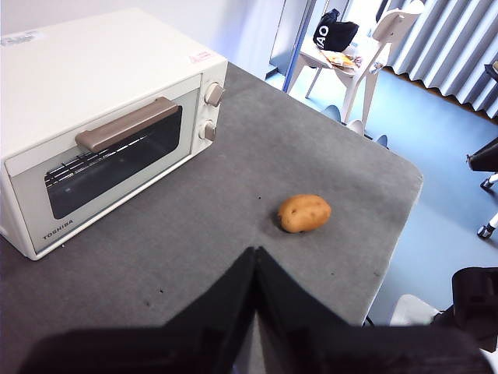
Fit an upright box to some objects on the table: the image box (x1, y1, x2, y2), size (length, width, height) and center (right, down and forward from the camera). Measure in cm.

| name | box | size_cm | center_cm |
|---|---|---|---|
| brown potato | [278, 194, 331, 233] | [8.4, 5.0, 5.6] | [9.1, 5.3, 59.9] |

